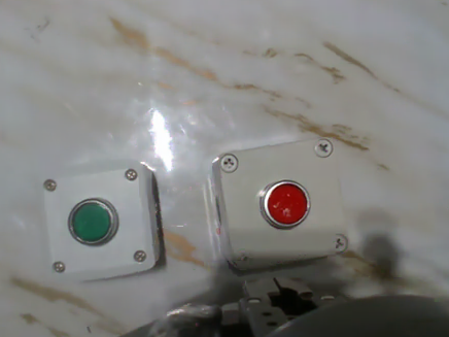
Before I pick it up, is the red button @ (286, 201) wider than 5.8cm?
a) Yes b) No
b
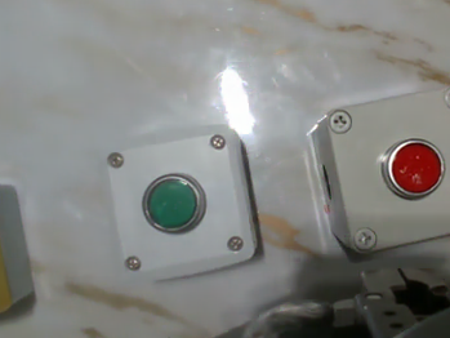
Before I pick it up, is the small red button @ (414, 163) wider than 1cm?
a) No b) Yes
b
